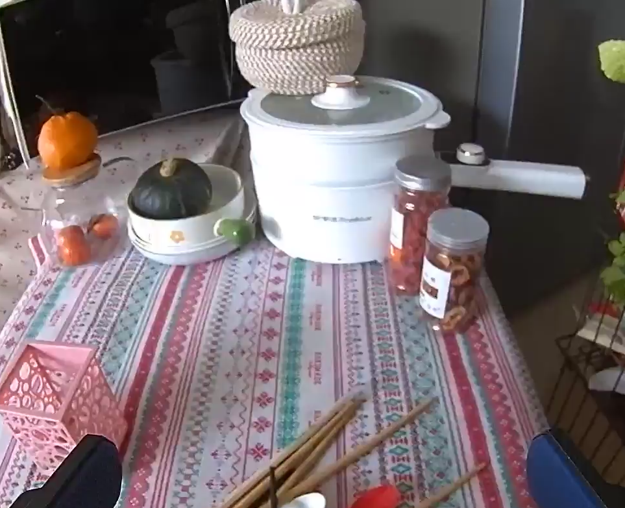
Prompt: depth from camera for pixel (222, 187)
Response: 0.61 metres.

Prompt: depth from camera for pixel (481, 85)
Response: 0.67 metres.

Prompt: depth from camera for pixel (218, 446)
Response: 0.37 metres.

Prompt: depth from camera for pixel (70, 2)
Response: 0.54 metres.

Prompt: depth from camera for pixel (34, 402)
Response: 0.34 metres.

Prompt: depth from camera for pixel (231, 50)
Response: 0.72 metres.

